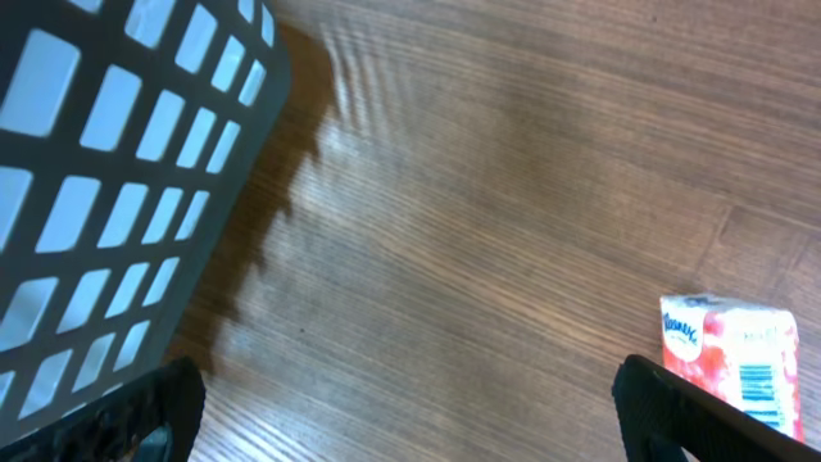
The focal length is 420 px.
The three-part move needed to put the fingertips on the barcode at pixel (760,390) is 13.5cm to the right, 5.3cm down and 4.5cm forward.
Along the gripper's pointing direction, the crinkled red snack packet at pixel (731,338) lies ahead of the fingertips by 5.7cm.
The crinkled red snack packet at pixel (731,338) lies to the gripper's right.
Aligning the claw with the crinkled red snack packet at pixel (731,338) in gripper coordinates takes 12.7cm to the right and 3.7cm down.
